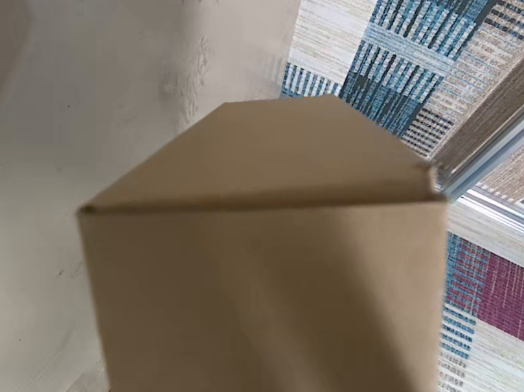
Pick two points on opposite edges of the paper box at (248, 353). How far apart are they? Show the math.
Actual span: about 4.6 cm
Endpoints: (104, 353), (437, 353)
Apparent span = 437 - 104 = 333 px
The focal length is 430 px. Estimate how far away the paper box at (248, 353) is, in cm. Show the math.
Depth = focal length * actual span / apparent span = 430 * 4.6 / 333 = 5.9 cm
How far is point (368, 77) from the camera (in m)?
0.747
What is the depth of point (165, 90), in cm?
29.8
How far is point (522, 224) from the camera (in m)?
0.855
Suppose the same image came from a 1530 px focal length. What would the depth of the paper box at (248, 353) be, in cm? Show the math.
Depth = focal length * actual span / apparent span = 1530 * 4.6 / 333 = 21.1 cm
